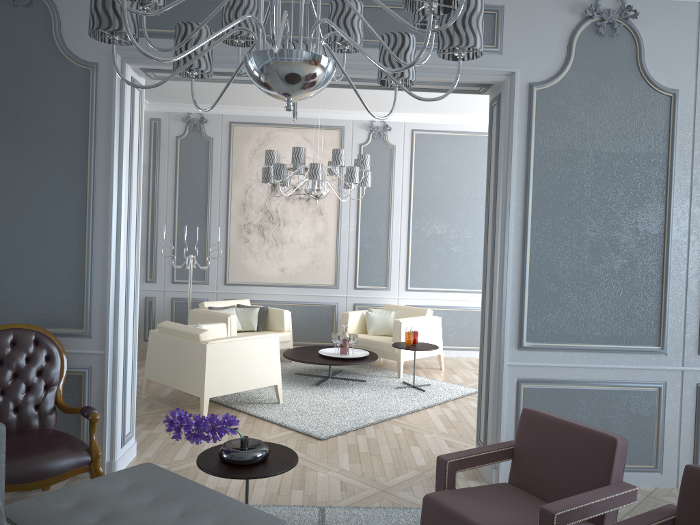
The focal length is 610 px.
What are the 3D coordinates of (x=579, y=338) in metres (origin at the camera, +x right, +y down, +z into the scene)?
(1.25, 0.47, 3.30)

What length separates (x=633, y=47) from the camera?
10.8ft

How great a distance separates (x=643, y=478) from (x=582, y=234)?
1.38 meters

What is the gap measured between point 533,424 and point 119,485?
5.34ft

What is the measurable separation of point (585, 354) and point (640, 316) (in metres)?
0.36

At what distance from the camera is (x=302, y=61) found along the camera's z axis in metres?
1.44

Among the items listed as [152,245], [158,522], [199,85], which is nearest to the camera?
[158,522]

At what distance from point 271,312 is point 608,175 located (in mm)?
3919

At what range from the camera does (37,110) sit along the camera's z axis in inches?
125

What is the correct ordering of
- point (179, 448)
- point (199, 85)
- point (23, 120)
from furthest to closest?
point (199, 85), point (179, 448), point (23, 120)

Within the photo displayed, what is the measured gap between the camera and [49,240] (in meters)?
3.19

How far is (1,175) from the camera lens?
317 cm

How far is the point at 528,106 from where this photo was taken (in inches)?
128

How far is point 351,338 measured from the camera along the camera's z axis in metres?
5.51

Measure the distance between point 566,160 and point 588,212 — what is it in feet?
1.01

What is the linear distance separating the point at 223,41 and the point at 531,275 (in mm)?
2091

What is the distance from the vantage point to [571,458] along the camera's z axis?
90.3 inches

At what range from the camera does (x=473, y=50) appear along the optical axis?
154 cm

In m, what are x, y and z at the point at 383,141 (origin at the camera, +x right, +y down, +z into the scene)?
(0.38, -1.26, 6.88)

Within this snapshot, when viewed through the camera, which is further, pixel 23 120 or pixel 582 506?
pixel 23 120

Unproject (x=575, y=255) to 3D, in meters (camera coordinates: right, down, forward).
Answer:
(1.23, 0.02, 3.29)

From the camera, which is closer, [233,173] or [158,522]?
[158,522]

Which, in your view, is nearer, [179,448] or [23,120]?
[23,120]
